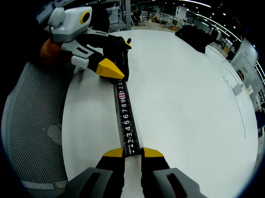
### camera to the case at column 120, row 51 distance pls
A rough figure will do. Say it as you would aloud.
One hundred forty millimetres.

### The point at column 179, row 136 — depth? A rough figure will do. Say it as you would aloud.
One hundred thirty-two millimetres.

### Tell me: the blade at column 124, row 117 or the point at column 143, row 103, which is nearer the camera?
The blade at column 124, row 117.

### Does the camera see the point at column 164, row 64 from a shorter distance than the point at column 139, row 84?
No.

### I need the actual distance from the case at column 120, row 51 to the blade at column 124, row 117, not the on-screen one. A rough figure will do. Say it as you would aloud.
One hundred twenty millimetres.

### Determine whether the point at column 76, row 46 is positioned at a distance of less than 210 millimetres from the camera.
Yes.

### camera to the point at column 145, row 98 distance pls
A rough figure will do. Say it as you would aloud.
One hundred sixty-five millimetres.

